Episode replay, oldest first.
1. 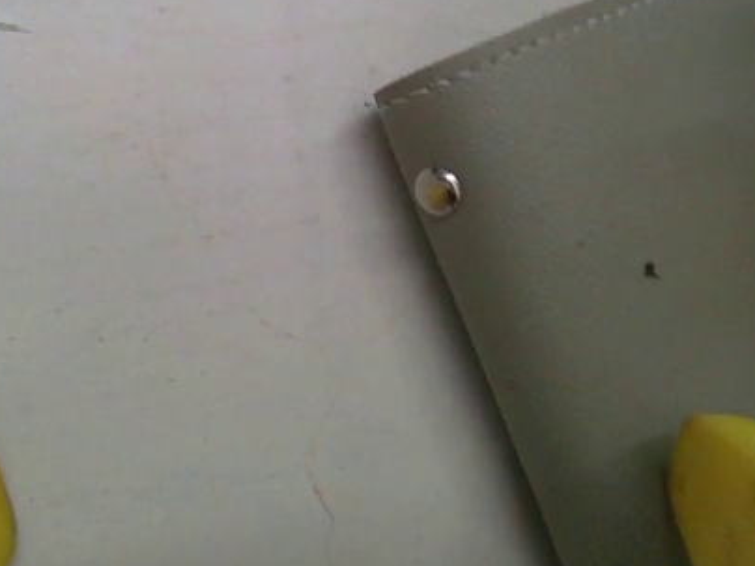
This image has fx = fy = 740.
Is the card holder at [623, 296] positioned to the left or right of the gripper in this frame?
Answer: right
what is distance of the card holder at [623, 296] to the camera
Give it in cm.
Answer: ~9.7 cm
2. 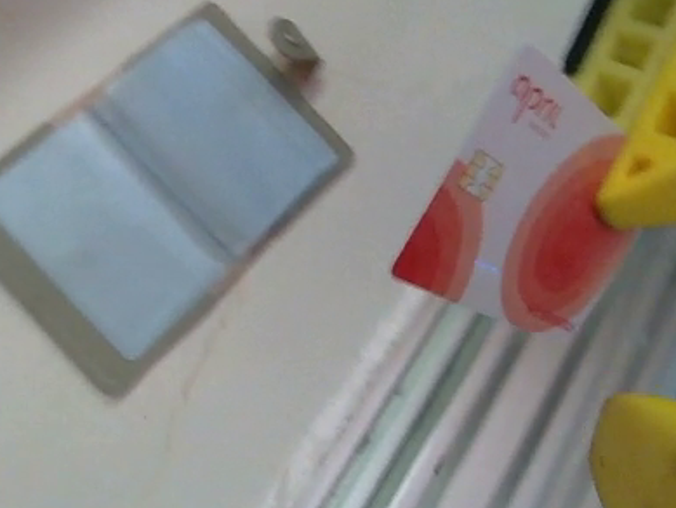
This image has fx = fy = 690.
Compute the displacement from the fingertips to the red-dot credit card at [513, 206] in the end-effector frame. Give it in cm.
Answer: right by 5.9 cm, up by 0.1 cm, forward by 6.5 cm
